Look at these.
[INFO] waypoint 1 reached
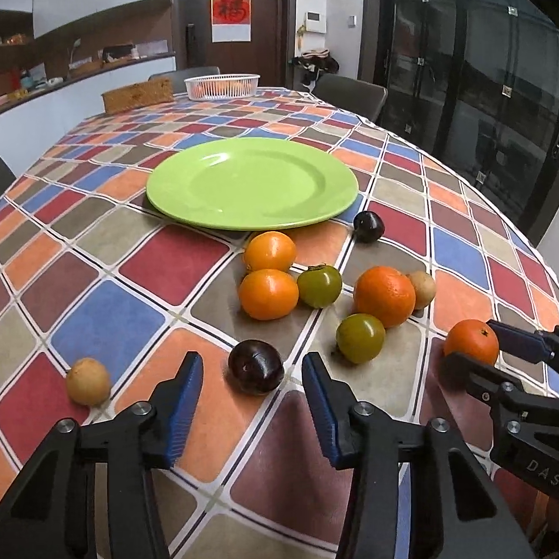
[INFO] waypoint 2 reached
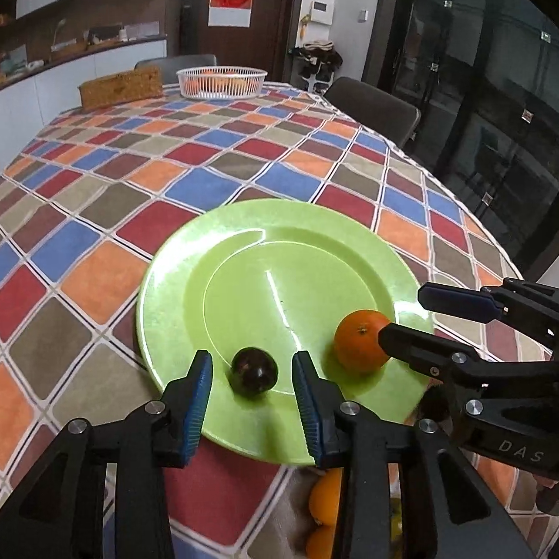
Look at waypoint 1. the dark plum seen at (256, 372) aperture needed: 28 millimetres
